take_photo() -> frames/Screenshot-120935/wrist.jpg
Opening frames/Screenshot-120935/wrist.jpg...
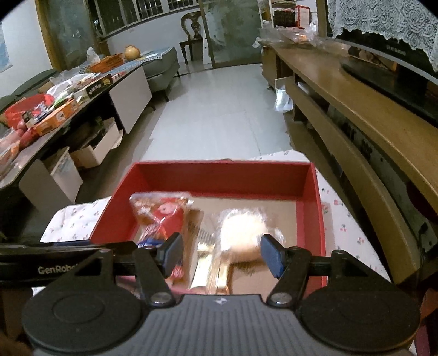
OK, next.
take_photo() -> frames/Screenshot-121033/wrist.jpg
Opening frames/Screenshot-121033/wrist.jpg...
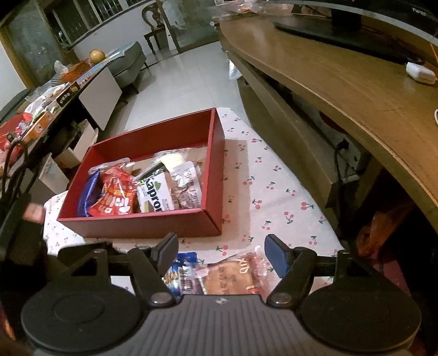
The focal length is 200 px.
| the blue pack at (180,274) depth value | 222 millimetres |
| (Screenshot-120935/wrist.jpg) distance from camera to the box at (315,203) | 224 millimetres |
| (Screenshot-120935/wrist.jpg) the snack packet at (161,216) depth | 261 millimetres |
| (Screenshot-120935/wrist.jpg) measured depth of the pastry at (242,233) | 233 millimetres |
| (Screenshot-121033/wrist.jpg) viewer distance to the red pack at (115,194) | 296 millimetres |
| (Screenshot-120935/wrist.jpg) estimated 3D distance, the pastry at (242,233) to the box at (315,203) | 93 millimetres |
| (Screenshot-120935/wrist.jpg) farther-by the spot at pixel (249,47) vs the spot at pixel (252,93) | 645 millimetres |
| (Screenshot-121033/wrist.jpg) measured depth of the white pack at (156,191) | 264 millimetres |
